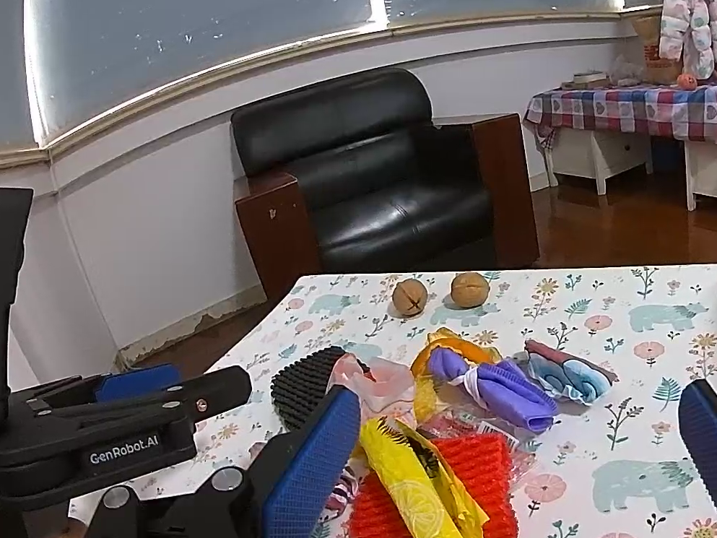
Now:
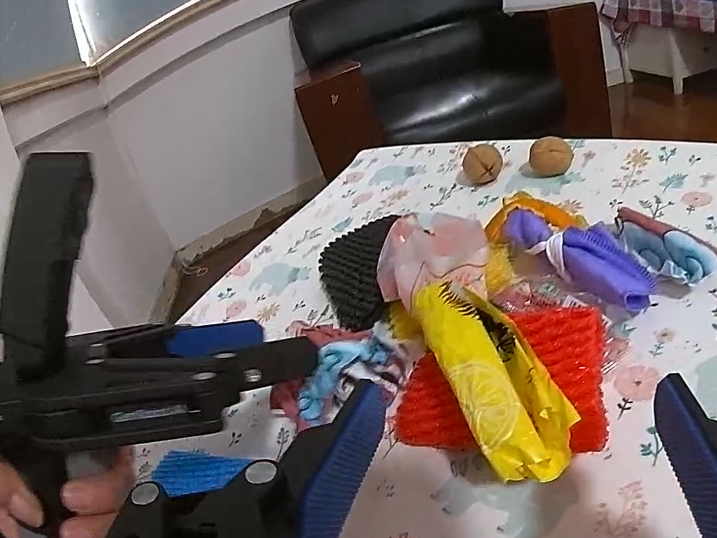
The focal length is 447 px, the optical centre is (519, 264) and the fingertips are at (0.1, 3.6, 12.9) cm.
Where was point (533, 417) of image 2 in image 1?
[454, 519]
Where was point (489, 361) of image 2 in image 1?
[418, 479]
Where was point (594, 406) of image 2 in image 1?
[503, 509]
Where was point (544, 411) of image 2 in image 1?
[462, 515]
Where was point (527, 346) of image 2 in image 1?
[447, 467]
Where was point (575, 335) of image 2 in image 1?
[485, 456]
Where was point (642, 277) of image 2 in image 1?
[545, 402]
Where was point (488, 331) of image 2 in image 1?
[417, 455]
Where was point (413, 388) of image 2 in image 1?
[361, 500]
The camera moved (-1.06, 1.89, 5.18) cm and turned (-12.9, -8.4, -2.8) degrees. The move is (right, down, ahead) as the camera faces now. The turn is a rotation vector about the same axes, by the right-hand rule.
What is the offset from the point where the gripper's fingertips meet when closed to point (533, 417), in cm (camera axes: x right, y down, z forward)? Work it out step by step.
Match in image 1: (454, 519)
Lens distortion: too large to triangulate
Depth by eye ≈ 14.2 cm
Right of the camera ≈ 0.5 cm
Down from the camera ≈ 5.1 cm
Offset = (right, down, depth) − fingertips = (0.5, 5.1, 14.2) − (0.1, 3.6, 12.9) = (0.4, 1.5, 1.3) cm
Would closing now pinch that exact spot? maybe
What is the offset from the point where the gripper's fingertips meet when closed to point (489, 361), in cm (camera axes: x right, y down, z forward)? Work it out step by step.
Match in image 1: (418, 479)
Lens distortion: too large to triangulate
Depth by eye ≈ 15.8 cm
Right of the camera = (x − centre x) × depth ÷ focal length = (489 − 519) × 15.8 ÷ 447 = -1.1 cm
Down from the camera = (y − centre y) × depth ÷ focal length = (361 − 264) × 15.8 ÷ 447 = 3.4 cm
Offset = (right, down, depth) − fingertips = (-1.1, 3.4, 15.8) − (0.1, 3.6, 12.9) = (-1.2, -0.2, 2.9) cm
Would closing now pinch that exact spot? no
